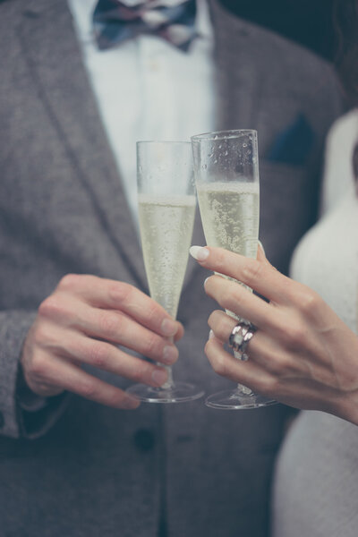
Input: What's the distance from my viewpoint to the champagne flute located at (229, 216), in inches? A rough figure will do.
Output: 21 inches
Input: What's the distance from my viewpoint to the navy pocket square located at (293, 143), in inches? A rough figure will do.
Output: 31 inches
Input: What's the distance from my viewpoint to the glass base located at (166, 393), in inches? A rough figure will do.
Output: 23 inches
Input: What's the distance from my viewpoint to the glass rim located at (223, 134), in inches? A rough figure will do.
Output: 21 inches
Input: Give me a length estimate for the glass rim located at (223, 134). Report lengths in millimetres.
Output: 44 millimetres
